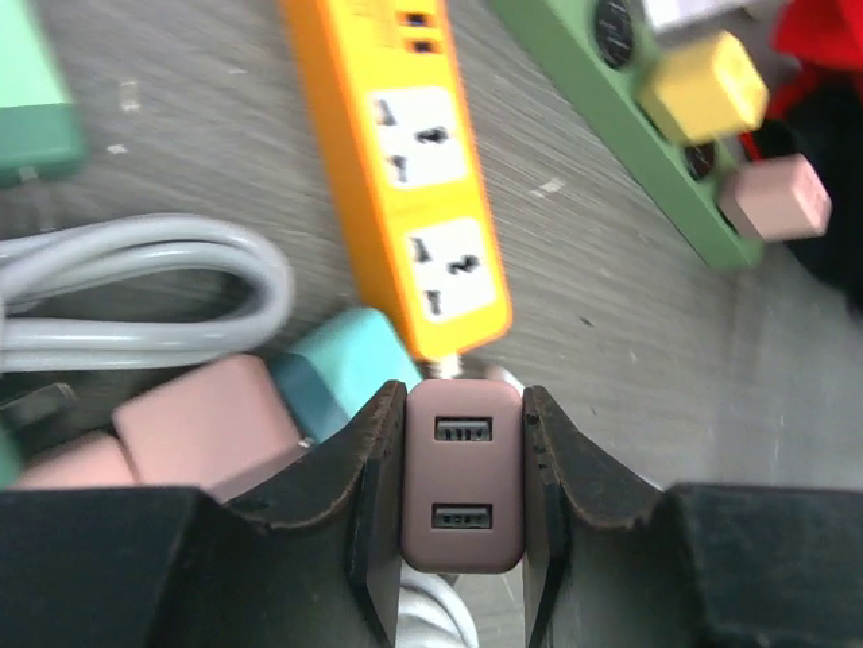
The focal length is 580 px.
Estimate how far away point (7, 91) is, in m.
0.139
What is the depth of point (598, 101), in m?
0.296
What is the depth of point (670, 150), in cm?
31.3
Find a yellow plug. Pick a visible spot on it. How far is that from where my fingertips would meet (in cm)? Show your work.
Where the fingertips would meet: pixel (459, 398), depth ≈ 14.9 cm
Yellow plug: pixel (371, 43), depth ≈ 19.7 cm
Forward = object depth - fingertip depth = 19.7 - 14.9 = 4.8 cm
Right of the fingertips ≈ -3.1 cm
Down from the fingertips ≈ -11.4 cm
Straight-line distance = √(forward² + right² + down²) = √(4.8² + (-3.1)² + (-11.4)²) = 12.8 cm
